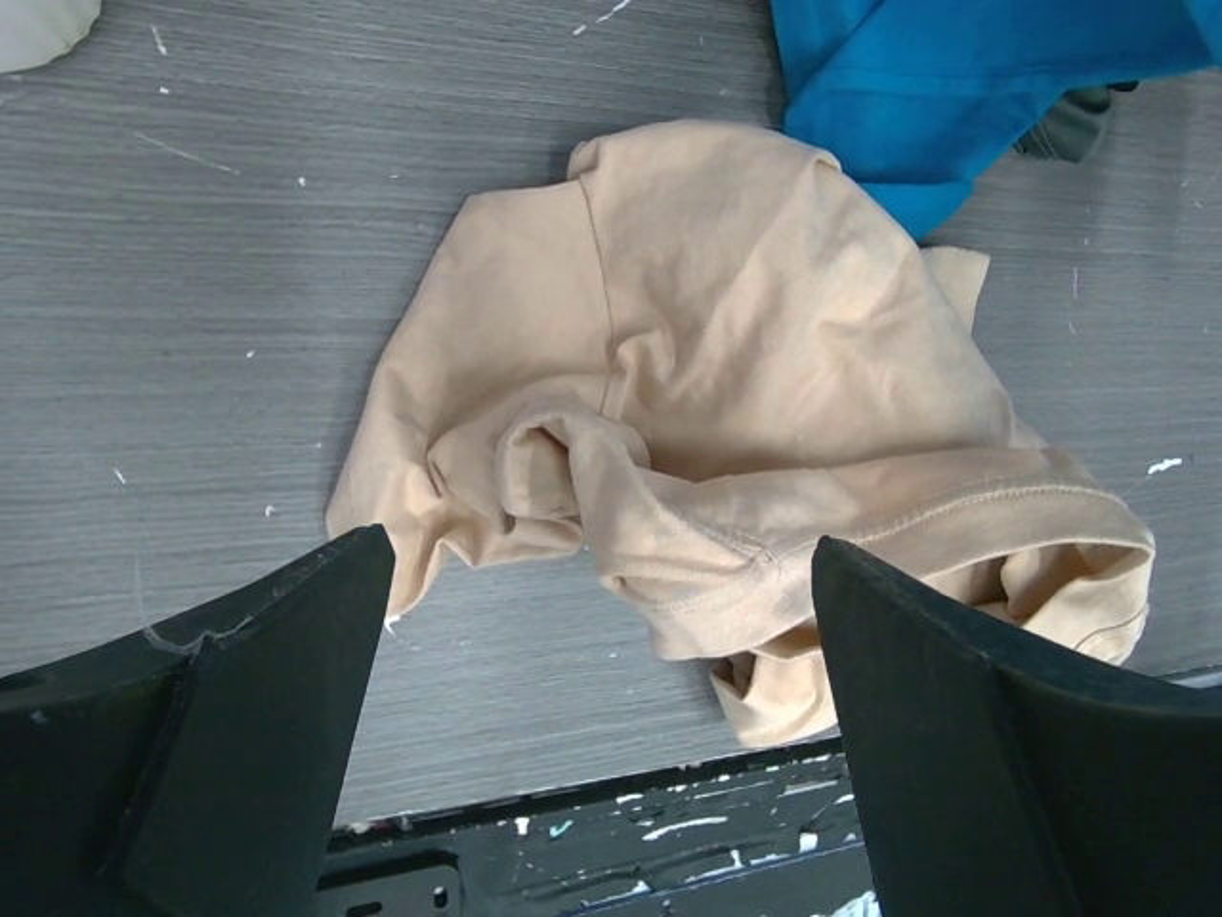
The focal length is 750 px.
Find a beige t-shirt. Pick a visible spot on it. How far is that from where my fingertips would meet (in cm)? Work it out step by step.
Where the fingertips would meet: pixel (600, 547), depth ≈ 14.9 cm
Beige t-shirt: pixel (680, 362), depth ≈ 31.1 cm
Ahead = object depth − fingertip depth = 31.1 − 14.9 = 16.2 cm
Right of the fingertips ≈ 3.1 cm
Down from the fingertips ≈ -5.8 cm
Straight-line distance = √(ahead² + right² + down²) = √(16.2² + 3.1² + (-5.8)²) = 17.5 cm
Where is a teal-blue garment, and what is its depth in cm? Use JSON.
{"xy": [919, 90], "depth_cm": 32.8}
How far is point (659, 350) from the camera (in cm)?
31.4
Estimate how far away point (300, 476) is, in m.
0.318
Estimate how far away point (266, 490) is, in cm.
31.5
